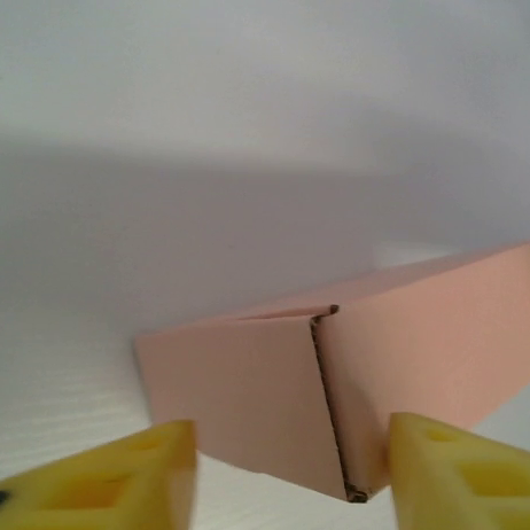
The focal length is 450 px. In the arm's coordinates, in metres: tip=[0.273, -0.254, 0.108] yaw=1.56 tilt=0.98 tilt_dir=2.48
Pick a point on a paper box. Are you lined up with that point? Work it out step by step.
Paper box: at (291, 384)
Where the gripper would land if it went straight down: (115, 422)
Offset right in the image ≈ 0.004 m
Offset up in the image ≈ 0.011 m
Image right, in the arm's axes = (cos(yaw), sin(yaw)) = (cos(1.56), sin(1.56)) = (0.011, 1.000)
Image up, in the arm's axes = (-sin(yaw), cos(yaw)) = (-1.000, 0.011)
Move = offset right × image right + offset up × image up = 0.004 × (0.011, 1.000) + 0.011 × (-1.000, 0.011) = (-0.011, 0.004) m
Goal = tip + move = (0.273, -0.254) + (-0.011, 0.004) = (0.262, -0.250) m
Distance to move = √((-0.011)² + 0.004²) = 0.012 m
Lined up (within 0.02 m)? 0.012 < 0.02, so yes
